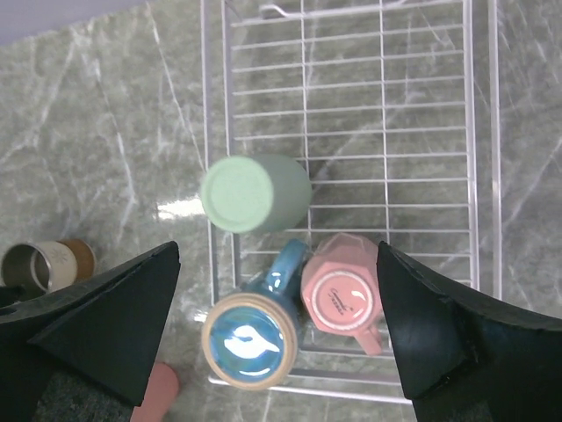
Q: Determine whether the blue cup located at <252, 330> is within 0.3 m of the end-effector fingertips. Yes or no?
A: yes
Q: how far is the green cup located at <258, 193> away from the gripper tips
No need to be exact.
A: Around 0.12 m, I'd say.
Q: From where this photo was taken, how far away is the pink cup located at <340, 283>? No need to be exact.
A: 0.27 m or so.
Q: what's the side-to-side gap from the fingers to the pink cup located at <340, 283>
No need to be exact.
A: It's 0.05 m to the right.
